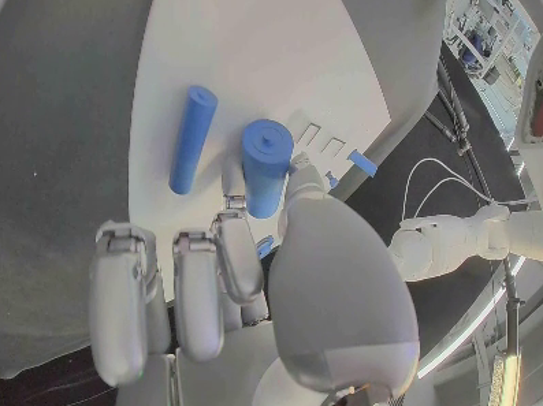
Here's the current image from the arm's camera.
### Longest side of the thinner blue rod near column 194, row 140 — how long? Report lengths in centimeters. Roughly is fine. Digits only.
5

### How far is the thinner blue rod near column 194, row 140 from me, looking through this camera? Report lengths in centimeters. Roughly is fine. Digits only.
8

